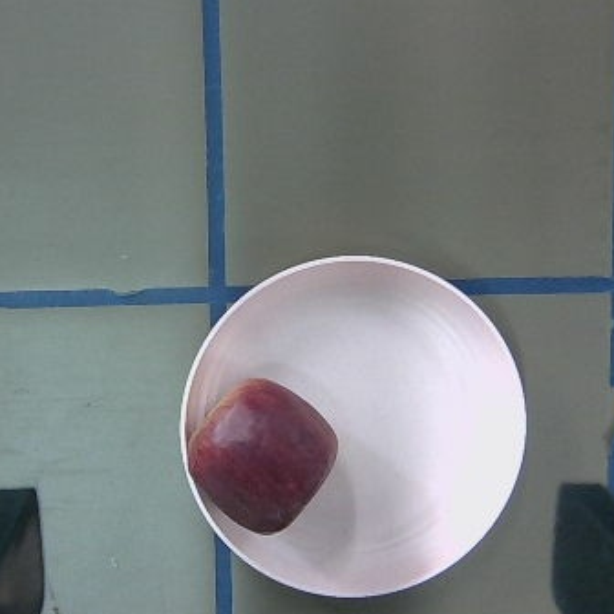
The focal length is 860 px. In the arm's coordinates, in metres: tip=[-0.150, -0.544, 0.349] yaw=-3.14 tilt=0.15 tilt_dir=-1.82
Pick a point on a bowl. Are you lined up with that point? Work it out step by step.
Bowl: at (371, 337)
Going straight down, the gripper lands at: (246, 333)
Gap right in the image ≈ 0.074 m
Gap up in the image ≈ -0.004 m
Image right, in the arm's axes = (cos(yaw), sin(yaw)) = (cos(-3.14), sin(-3.14)) = (-1.000, -0.002)
Image up, in the arm's axes = (-sin(yaw), cos(yaw)) = (0.002, -1.000)
Move = gap right × image right + gap up × image up = 0.074 × (-1.000, -0.002) + (-0.004) × (0.002, -1.000) = (-0.074, 0.004) m
New position = tip + move = (-0.150, -0.544) + (-0.074, 0.004) = (-0.224, -0.540) m
Distance to move = √((-0.074)² + 0.004²) = 0.074 m
Lined up (within 0.02 m)? 0.074 ≥ 0.02, so no
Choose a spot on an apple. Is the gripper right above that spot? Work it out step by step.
Apple: at (262, 452)
Going straight down, the gripper lands at: (246, 333)
Gap right in the image ≈ 0.006 m
Gap up in the image ≈ -0.054 m
Image right, in the arm's axes = (cos(yaw), sin(yaw)) = (cos(-3.14), sin(-3.14)) = (-1.000, -0.002)
Image up, in the arm's axes = (-sin(yaw), cos(yaw)) = (0.002, -1.000)
Move = gap right × image right + gap up × image up = 0.006 × (-1.000, -0.002) + (-0.054) × (0.002, -1.000) = (-0.006, 0.054) m
New position = tip + move = (-0.150, -0.544) + (-0.006, 0.054) = (-0.156, -0.490) m
Distance to move = √((-0.006)² + 0.054²) = 0.054 m
Lined up (within 0.02 m)? 0.054 ≥ 0.02, so no
